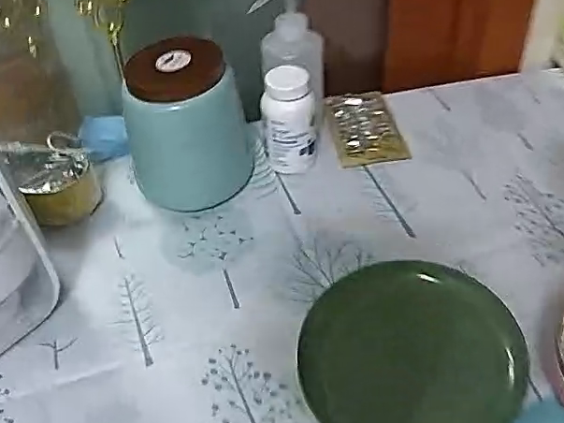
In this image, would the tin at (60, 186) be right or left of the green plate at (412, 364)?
left

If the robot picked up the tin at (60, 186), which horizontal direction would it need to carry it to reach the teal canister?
right

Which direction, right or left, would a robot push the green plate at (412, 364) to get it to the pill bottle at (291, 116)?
left

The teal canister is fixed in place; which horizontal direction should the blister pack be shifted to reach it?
left

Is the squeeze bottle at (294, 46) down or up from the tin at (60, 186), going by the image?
up

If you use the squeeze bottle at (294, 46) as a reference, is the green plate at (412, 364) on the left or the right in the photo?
right

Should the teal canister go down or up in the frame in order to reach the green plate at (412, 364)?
down

